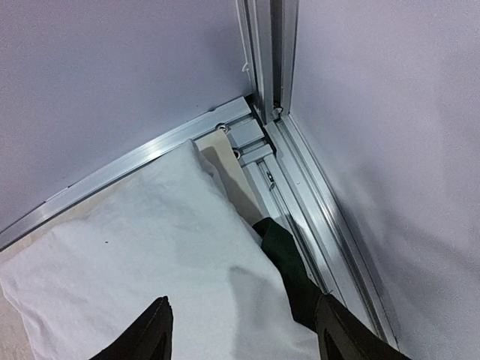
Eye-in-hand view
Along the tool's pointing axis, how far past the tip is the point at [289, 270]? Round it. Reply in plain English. Estimated 6 cm.
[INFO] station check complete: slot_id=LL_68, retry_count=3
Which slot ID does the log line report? LL_68
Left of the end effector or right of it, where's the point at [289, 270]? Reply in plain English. My answer: right.
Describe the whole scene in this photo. A large white cloth is spread out in a corner where metal framing meets pale, smooth panels. A piece of dark green fabric pokes out along the cloth's right side. Two black gripper fingers reach in from the bottom of the view.
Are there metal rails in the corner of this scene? Yes, silvery metal rails.
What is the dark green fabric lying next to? It is next to the large white cloth, partly tucked along its edge.
